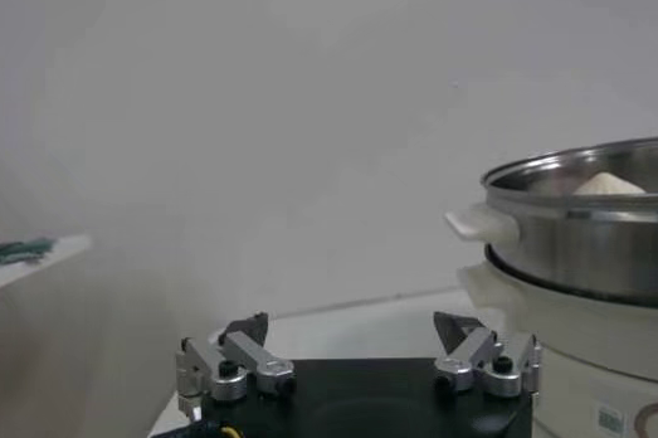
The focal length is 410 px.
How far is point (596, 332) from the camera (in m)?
0.281
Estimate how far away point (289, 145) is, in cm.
64.2
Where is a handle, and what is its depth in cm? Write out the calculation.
Location: (487, 225)
Edges: (448, 223), (516, 223)
Span in the image = 516 - 448 = 68 px
True span ≈ 5.7 cm
Depth = focal length × true span / span in the image = 410 × 5.7 / 68 = 34.4 cm
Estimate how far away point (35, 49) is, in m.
0.607
